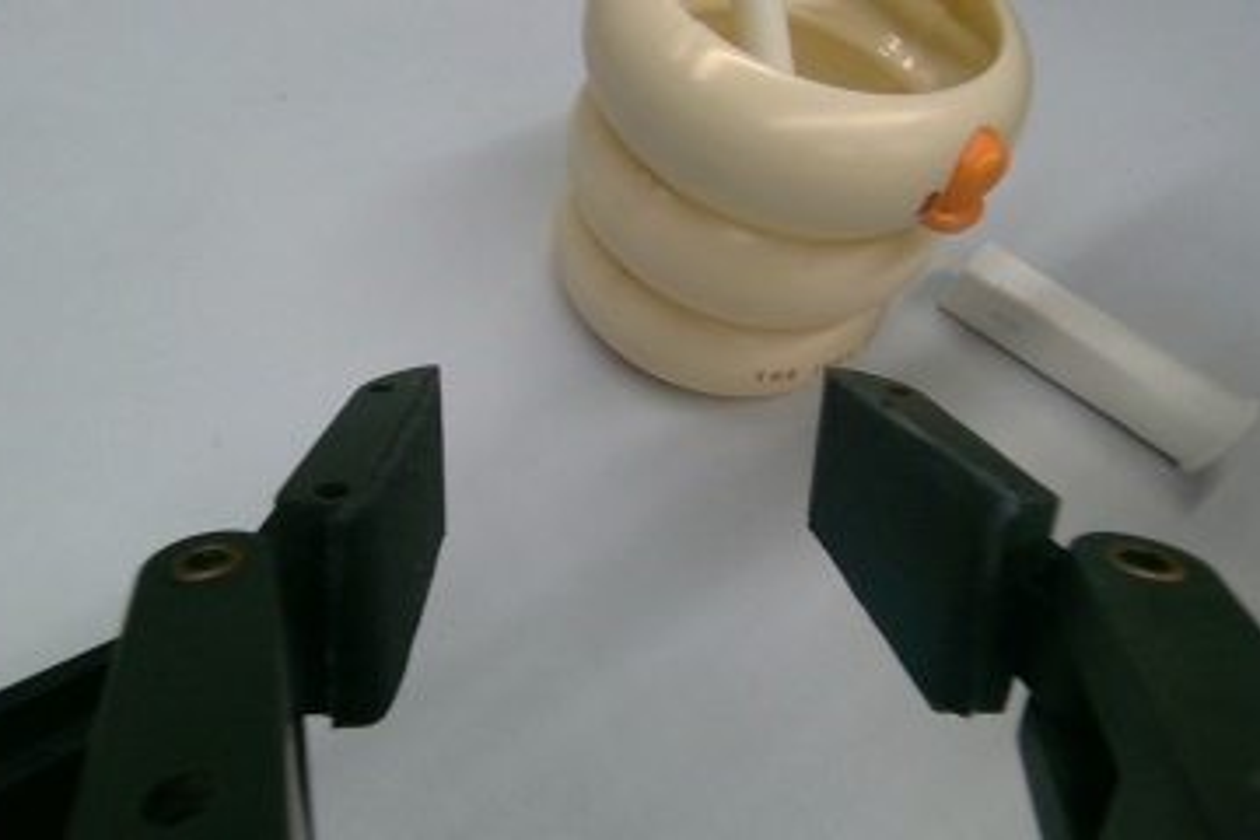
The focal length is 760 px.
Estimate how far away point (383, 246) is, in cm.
24.0
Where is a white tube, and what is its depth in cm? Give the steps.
Pixel: (1069, 341)
Endpoints: (1077, 394), (1119, 325)
Size in pixels = sqrt((1119 - 1077)^2 + (394 - 325)^2) = 81 px
Physical size: about 2.4 cm
Depth = focal length * physical size / size in pixels = 760 * 2.4 / 81 = 22.5 cm
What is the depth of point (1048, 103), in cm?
33.0
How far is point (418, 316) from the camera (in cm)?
22.8
